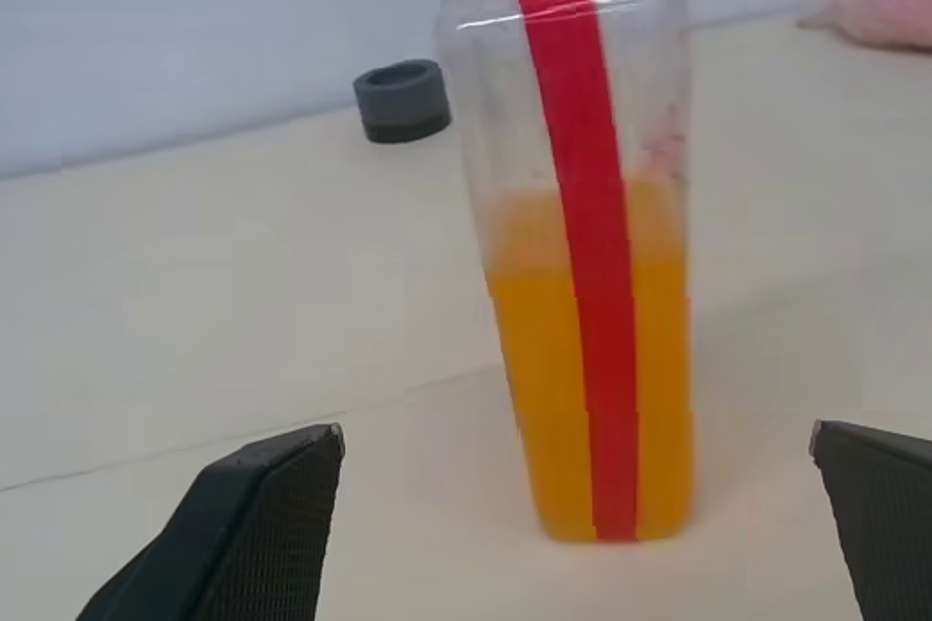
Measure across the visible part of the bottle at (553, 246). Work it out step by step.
Actual size ≈ 4.0 cm
Edge pixels: (481, 248), (685, 245)
Size in the image = sqrt((685 - 481)^2 + (248 - 245)^2) = 204 px
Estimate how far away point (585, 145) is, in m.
0.125
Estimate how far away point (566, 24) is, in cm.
11.6
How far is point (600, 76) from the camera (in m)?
0.120
